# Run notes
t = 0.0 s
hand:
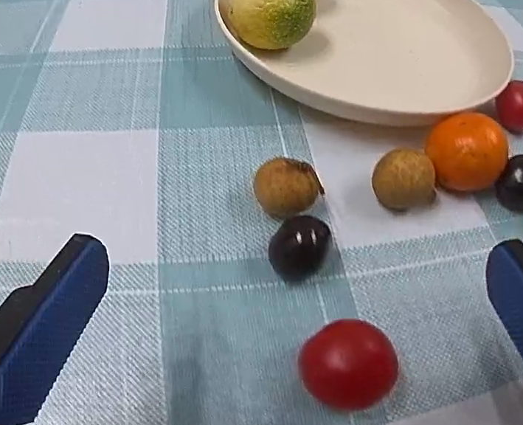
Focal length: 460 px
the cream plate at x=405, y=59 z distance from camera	0.26 metres.
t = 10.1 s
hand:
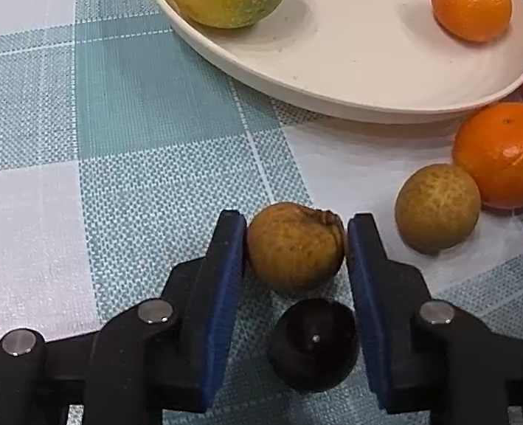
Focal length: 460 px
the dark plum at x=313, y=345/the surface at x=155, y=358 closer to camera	The surface at x=155, y=358.
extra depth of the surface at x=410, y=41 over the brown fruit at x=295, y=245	0.08 metres.
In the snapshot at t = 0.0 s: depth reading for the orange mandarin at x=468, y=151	0.18 metres.
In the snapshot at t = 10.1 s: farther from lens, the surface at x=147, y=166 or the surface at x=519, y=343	The surface at x=147, y=166.
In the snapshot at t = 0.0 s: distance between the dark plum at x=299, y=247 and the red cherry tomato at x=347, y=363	0.05 metres.
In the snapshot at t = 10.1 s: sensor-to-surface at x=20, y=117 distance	0.14 metres.
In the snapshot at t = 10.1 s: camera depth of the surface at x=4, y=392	0.06 metres.
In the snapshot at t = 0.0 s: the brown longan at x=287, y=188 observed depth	0.17 metres.
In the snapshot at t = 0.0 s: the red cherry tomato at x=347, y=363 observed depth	0.13 metres.
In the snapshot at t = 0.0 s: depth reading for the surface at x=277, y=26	0.22 metres.
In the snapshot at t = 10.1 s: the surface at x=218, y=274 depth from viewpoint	0.10 metres.
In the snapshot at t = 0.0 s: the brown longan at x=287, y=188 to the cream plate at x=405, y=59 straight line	0.15 metres.
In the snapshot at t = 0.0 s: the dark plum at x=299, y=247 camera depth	0.16 metres.
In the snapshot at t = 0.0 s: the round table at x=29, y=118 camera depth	0.21 metres.
